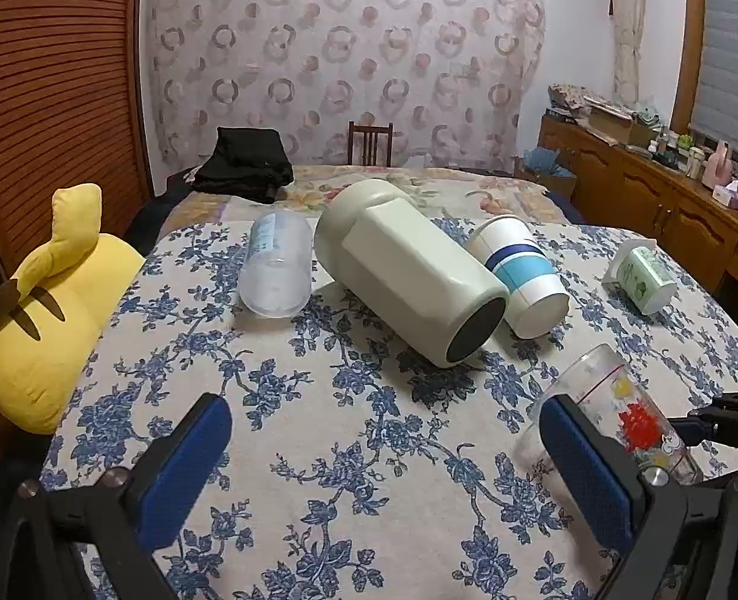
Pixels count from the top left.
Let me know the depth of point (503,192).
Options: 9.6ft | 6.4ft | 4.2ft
4.2ft

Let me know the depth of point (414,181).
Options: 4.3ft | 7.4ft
4.3ft

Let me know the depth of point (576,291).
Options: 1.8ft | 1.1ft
1.1ft

